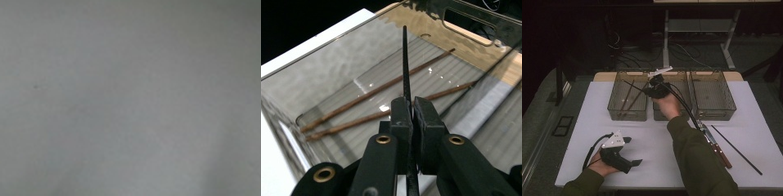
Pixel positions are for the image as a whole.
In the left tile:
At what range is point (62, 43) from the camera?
0.174 m

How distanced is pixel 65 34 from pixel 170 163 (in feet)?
0.254

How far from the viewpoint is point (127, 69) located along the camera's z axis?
6.68 inches

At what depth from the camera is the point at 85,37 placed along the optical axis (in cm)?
17.8

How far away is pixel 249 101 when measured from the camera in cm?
16.8

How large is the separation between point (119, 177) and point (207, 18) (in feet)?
0.331

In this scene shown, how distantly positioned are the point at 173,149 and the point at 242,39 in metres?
0.075

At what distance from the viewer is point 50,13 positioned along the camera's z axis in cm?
18.4

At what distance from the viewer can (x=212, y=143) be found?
0.501ft

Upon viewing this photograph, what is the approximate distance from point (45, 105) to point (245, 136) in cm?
8.2

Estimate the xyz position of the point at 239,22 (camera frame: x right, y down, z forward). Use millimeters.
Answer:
(56, -39, 200)

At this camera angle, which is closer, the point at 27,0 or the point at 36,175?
the point at 36,175

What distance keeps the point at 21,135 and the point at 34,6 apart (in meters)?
0.073

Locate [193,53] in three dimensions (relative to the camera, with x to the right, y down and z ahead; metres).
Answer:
(0.029, -0.021, 0.181)

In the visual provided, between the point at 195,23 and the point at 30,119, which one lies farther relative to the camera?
the point at 195,23

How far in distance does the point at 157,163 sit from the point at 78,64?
2.21 inches

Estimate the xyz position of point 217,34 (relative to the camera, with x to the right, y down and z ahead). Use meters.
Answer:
(0.043, -0.031, 0.191)

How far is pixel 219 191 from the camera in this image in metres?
0.141

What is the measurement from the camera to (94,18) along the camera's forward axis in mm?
186

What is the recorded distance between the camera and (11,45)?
0.169 metres

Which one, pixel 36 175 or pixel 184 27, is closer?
pixel 36 175
